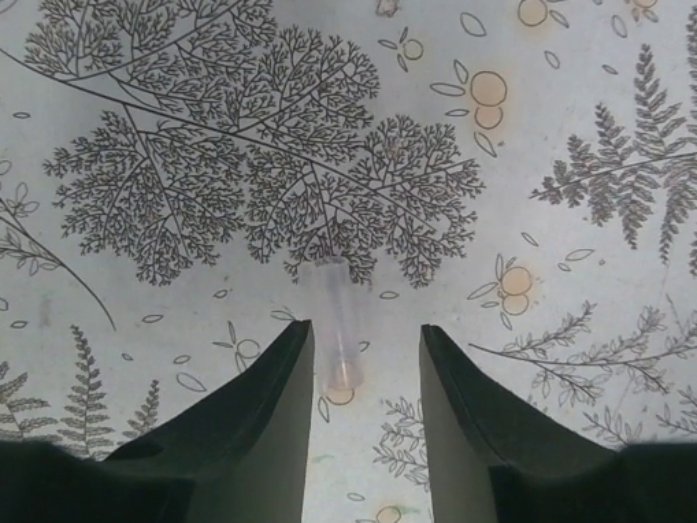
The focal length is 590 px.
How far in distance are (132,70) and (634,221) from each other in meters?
0.155

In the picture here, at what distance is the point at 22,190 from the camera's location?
16.3 centimetres

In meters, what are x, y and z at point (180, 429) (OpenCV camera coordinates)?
(-0.024, 0.024, 0.084)

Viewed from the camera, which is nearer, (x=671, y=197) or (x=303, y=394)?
(x=303, y=394)

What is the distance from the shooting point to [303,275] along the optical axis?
177 millimetres

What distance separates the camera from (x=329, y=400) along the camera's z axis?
0.623 feet

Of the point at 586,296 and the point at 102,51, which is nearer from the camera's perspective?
the point at 102,51

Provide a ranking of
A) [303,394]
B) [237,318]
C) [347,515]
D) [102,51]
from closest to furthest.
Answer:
[303,394]
[102,51]
[237,318]
[347,515]

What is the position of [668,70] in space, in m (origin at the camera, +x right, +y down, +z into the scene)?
(0.096, -0.057, 0.170)

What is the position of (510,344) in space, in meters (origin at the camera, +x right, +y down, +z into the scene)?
(0.053, 0.027, 0.190)

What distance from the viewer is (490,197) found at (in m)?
0.176

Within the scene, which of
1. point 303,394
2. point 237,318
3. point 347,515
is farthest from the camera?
point 347,515

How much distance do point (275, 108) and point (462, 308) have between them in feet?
0.272

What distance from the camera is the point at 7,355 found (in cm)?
17.6

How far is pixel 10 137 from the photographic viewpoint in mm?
159

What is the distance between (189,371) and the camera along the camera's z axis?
183mm

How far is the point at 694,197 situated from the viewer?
0.598ft

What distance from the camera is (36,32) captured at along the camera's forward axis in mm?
153

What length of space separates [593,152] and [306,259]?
0.093 meters

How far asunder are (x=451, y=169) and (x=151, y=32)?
8.9 cm

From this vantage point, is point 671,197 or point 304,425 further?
point 671,197

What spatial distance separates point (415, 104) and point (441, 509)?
0.107m

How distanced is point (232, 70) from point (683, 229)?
0.148 m
